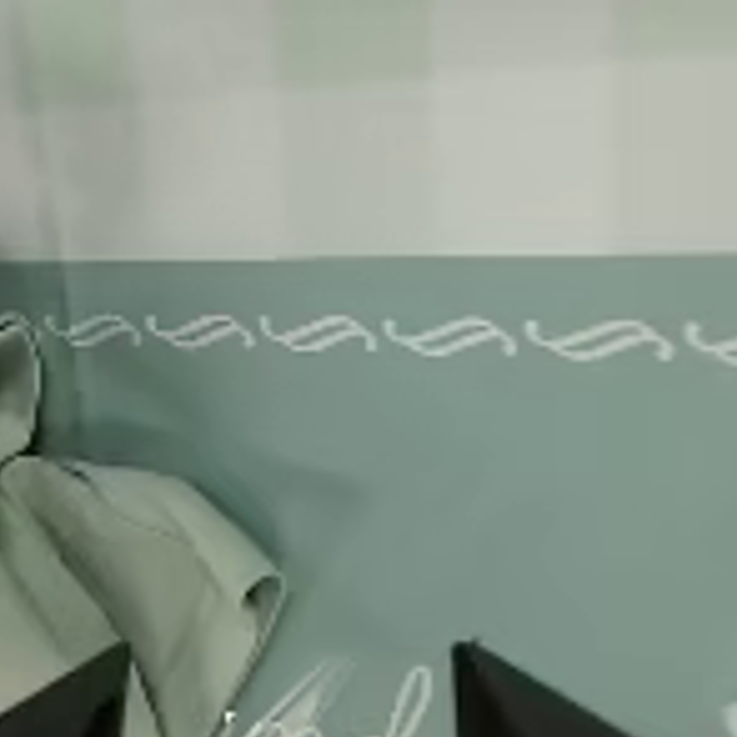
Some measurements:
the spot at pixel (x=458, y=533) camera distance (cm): 29.5
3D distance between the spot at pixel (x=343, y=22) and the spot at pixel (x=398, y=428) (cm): 9.8
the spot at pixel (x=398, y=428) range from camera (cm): 29.3
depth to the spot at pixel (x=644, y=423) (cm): 26.8
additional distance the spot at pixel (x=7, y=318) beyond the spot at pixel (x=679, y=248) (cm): 7.9
